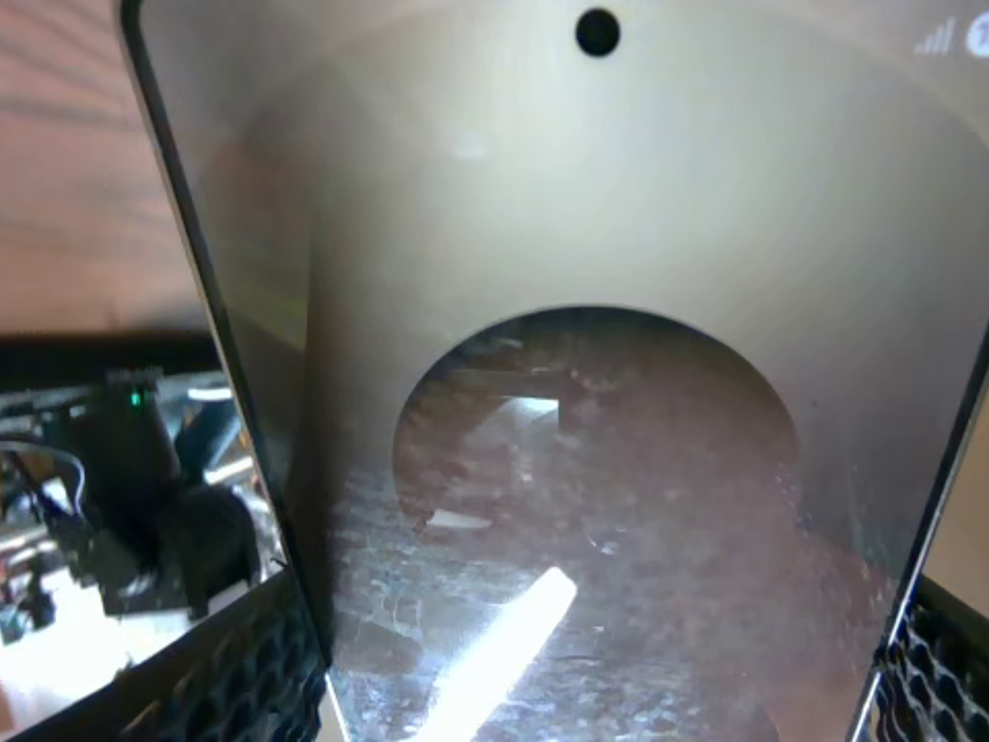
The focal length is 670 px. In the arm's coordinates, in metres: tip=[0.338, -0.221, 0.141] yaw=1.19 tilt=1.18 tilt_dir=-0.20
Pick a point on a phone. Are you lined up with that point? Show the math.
Phone: at (610, 240)
Where the gripper would land if lowered straight down: (580, 608)
Error right in the picture: about 0.021 m
Error up in the picture: about 0.029 m
Picture right, in the arm's axes = (cos(yaw), sin(yaw)) = (cos(1.19), sin(1.19)) = (0.372, 0.928)
Picture up, in the arm's axes = (-sin(yaw), cos(yaw)) = (-0.928, 0.372)
Move = error right * picture right + error up * picture up = 0.021 * (0.372, 0.928) + 0.029 * (-0.928, 0.372) = (-0.019, 0.030) m
New position = tip + move = (0.338, -0.221) + (-0.019, 0.030) = (0.319, -0.191) m
Distance to move = sqrt((-0.019)^2 + 0.030^2) = 0.036 m
Lined up (within 0.02 m)? 0.036 >= 0.02, so no
